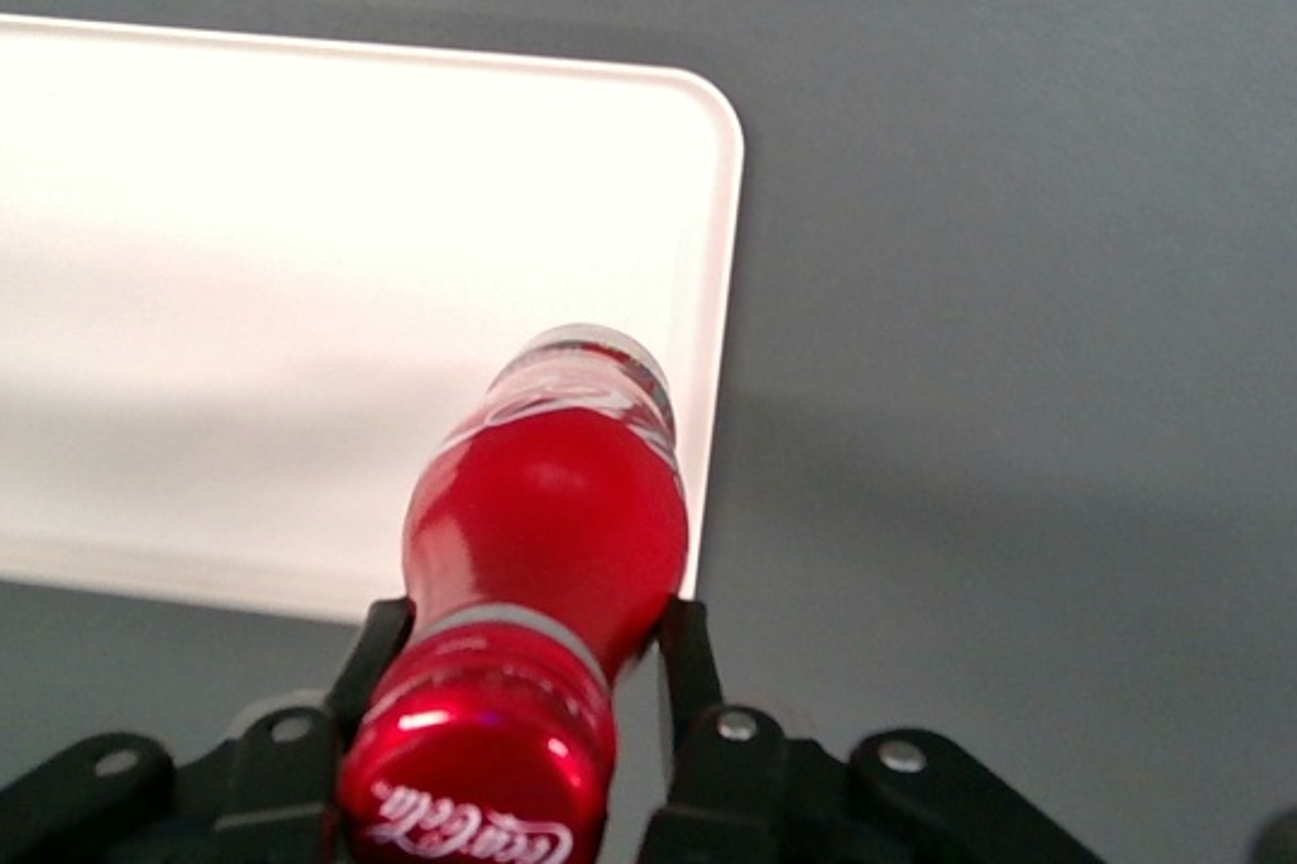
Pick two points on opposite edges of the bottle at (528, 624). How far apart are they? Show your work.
True span ~ 3.7 cm
Edge pixels: (409, 594), (637, 652)
Apparent span = sqrt((637 - 409)**2 + (652 - 594)**2) = 235 px
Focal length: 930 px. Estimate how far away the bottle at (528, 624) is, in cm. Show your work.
Depth = focal length * true span / apparent span = 930 * 3.7 / 235 = 14.6 cm
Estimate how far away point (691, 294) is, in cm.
42.9
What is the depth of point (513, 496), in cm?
15.5
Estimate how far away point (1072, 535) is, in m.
0.435
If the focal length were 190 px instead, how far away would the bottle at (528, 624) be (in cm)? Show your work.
Depth = focal length * true span / apparent span = 190 * 3.7 / 235 = 3.0 cm
